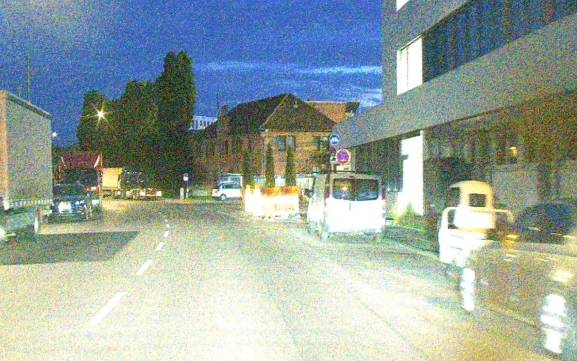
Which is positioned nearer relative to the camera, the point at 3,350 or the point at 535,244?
the point at 3,350

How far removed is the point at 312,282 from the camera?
15.6 meters

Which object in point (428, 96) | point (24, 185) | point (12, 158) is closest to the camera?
point (12, 158)

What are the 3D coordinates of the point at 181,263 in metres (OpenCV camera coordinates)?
(-2.21, 1.63, 19.01)

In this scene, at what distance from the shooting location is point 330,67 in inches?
1526

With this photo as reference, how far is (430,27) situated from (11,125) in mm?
16536

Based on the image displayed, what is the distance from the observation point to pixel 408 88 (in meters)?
38.4

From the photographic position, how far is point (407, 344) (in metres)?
9.47

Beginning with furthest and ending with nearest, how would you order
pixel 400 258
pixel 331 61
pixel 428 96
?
1. pixel 331 61
2. pixel 428 96
3. pixel 400 258

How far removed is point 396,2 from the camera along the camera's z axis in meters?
40.0

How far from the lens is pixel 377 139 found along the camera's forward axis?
4476 centimetres

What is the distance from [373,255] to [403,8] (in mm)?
19628

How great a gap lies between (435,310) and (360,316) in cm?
124

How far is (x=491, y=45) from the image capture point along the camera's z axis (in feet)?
89.6

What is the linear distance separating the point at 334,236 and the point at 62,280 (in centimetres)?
1270

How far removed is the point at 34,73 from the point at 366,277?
163 ft

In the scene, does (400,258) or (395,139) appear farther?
(395,139)

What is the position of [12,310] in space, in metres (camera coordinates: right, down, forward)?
(-3.62, 1.61, 12.00)

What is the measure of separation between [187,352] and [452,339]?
2839mm

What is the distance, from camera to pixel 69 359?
27.6ft

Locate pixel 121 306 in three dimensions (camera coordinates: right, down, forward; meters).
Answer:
(-2.20, 1.58, 12.12)

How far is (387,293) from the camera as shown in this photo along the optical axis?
14174mm

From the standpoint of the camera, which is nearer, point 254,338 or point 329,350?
point 329,350
